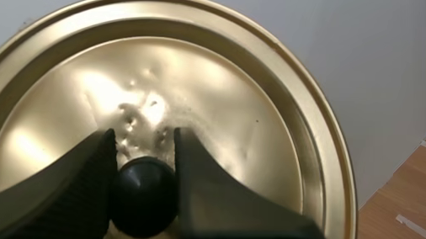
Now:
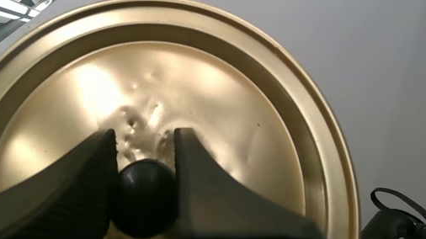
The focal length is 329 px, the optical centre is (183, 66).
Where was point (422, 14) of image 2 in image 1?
out of view
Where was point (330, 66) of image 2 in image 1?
[245, 11]
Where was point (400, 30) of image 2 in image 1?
out of view
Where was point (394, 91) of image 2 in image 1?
[306, 40]
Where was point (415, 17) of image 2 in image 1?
out of view
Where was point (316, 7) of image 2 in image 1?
out of view
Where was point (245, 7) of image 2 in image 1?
out of view
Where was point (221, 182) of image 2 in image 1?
on the gripper
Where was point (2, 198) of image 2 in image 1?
on the gripper
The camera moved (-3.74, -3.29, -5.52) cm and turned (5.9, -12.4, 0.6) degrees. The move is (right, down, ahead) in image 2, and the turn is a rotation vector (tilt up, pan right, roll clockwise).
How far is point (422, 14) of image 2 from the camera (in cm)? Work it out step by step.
Match in image 1: out of view, so can't triangulate
Depth by eye: about 51.7 cm
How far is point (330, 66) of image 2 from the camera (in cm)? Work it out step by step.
Match in image 1: (245, 11)
Lens distortion: small
Corrected for the turn = (245, 11) rotated by (-5.9, 12.4, -0.6) degrees = (321, 42)
Disparity in y = 42 - 66 = -24 px
Pixels from centre = 42 - 66 = -24 px
Depth = (focal length * move down - pixels from centre * move ahead) / disparity = (329 * (-3.29) - (-24) * (-5.52)) / (-24) = (-1082.41 - 132.48) / (-24) = -1214.89 / (-24) = 50.6 cm
